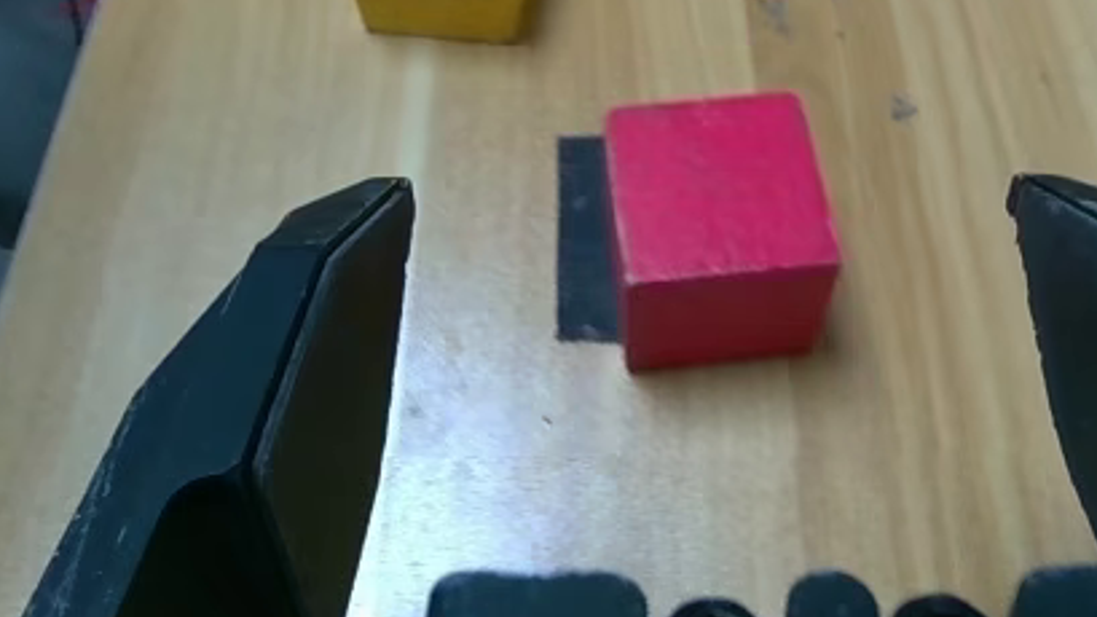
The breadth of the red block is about 4.0 cm.
